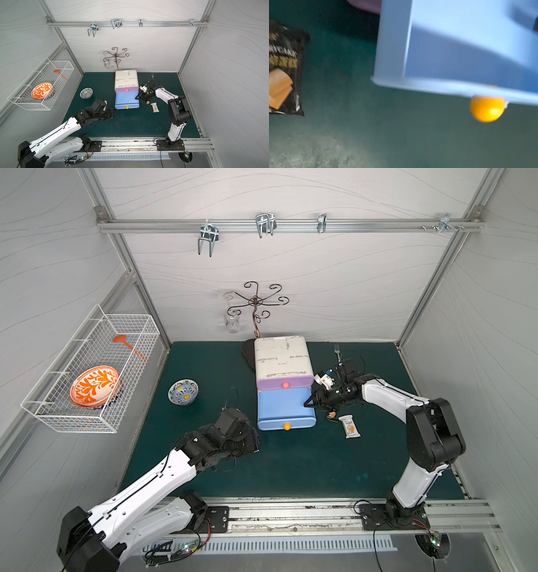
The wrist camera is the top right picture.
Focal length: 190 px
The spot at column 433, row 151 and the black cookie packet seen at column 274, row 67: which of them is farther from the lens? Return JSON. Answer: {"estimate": "spot at column 433, row 151"}
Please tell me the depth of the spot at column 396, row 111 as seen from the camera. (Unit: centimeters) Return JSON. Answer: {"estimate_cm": 25.0}
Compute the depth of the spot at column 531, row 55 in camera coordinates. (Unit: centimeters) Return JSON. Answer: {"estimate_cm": 24.1}
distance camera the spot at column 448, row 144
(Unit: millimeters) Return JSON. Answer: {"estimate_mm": 319}
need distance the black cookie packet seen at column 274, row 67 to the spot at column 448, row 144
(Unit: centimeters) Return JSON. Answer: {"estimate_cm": 27.2}
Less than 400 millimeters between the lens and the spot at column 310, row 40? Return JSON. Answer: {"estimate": true}
